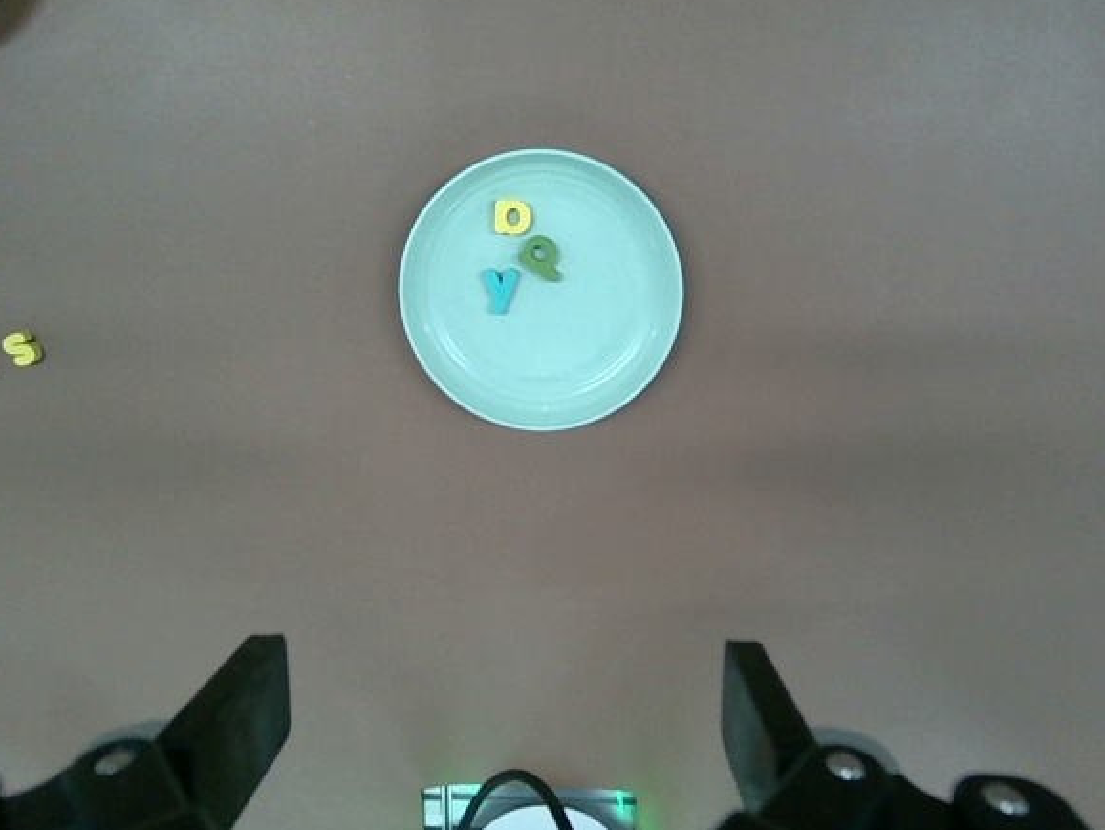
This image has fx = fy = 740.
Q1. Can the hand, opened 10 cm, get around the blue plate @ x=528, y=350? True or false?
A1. false

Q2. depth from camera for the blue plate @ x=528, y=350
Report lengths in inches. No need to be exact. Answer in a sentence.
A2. The camera sees the blue plate @ x=528, y=350 at a depth of 22 in.

